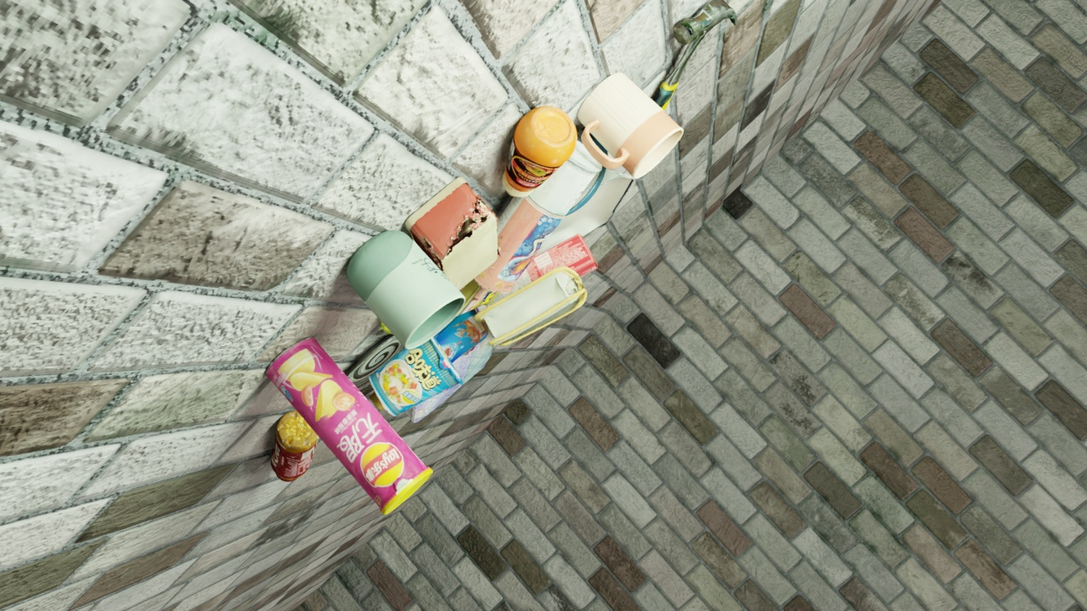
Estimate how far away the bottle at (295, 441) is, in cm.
111.7
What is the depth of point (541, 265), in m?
1.24
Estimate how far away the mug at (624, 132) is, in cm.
95.2
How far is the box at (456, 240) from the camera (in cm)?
90.5
